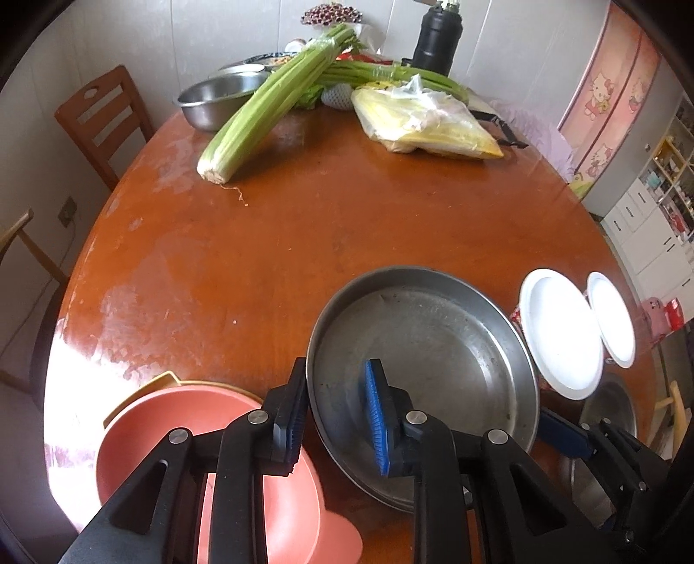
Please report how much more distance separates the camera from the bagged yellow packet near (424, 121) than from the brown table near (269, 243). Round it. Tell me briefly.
Depth difference is 4 cm.
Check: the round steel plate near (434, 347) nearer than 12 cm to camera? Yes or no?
No
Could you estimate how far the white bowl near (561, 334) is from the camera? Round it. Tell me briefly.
That's 19 cm.
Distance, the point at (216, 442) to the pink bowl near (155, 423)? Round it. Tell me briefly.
They're about 9 cm apart.
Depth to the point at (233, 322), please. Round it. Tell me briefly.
18 cm from the camera.
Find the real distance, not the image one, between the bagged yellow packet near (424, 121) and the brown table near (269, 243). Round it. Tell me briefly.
Somewhere around 24 cm.
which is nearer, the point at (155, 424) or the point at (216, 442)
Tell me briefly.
The point at (216, 442) is the nearer one.
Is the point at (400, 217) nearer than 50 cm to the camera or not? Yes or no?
Yes
